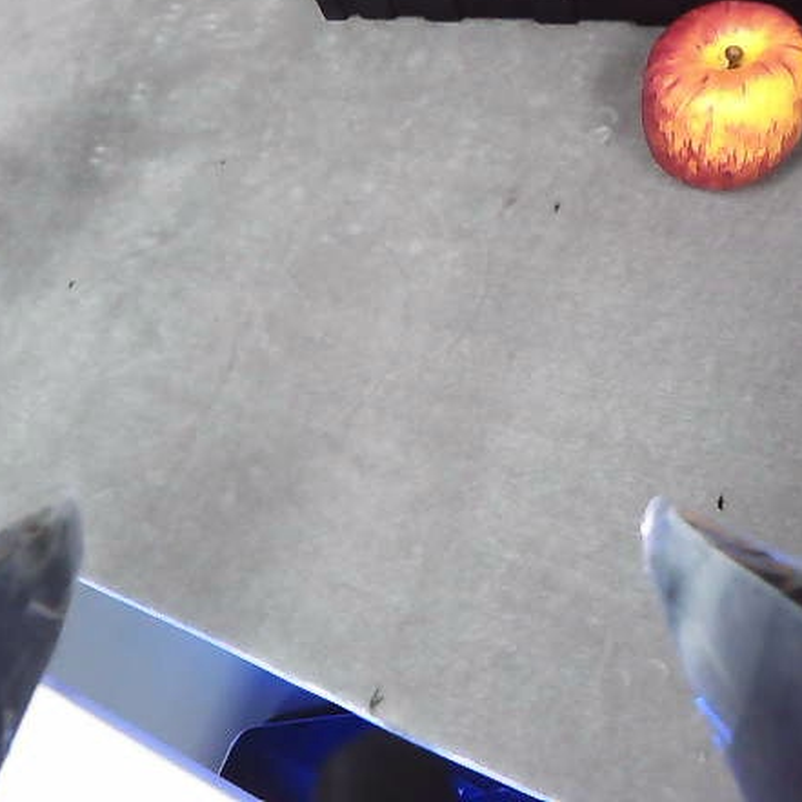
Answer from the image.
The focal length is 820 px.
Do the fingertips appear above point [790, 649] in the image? yes
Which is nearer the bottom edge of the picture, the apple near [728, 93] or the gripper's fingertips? the gripper's fingertips
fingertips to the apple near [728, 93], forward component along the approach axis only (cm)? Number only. 23.8
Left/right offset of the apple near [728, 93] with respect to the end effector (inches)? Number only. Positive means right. 5.8
